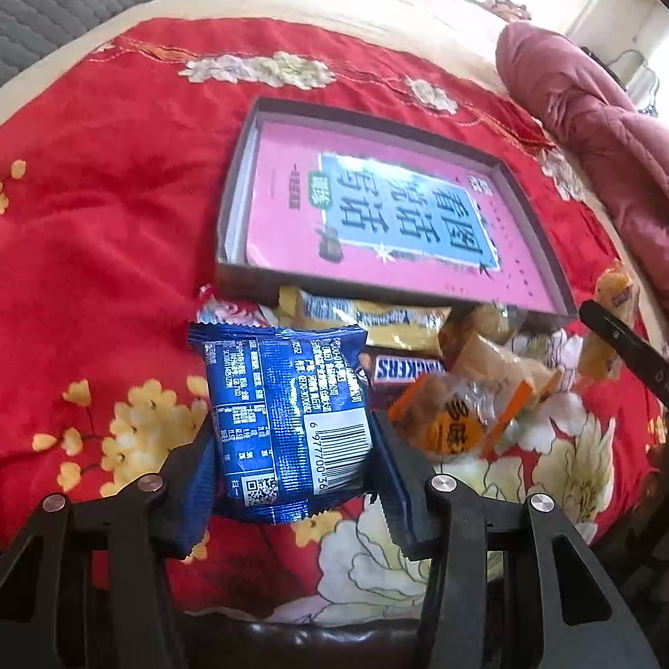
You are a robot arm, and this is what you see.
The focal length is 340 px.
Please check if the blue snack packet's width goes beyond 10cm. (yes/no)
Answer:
No
